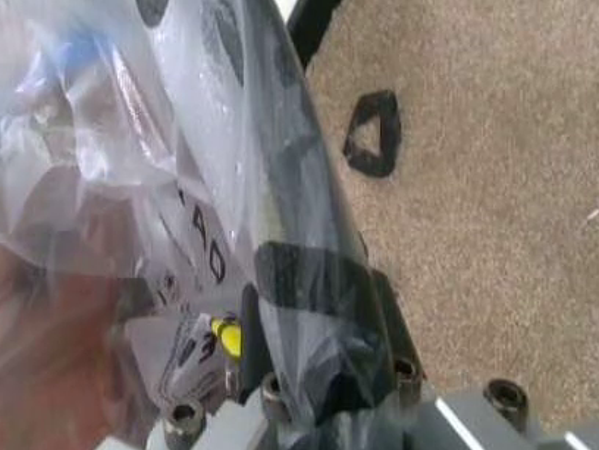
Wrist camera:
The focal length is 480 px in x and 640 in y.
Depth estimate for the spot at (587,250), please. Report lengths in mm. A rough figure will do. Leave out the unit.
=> 365
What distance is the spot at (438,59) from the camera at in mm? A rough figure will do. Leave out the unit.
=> 456
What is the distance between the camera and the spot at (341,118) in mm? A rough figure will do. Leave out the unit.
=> 509
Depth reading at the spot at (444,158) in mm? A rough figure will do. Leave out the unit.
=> 440
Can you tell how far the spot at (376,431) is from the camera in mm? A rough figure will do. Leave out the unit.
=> 89
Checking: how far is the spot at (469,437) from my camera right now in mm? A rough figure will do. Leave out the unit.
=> 79
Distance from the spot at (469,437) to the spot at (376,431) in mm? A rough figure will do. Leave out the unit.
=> 17
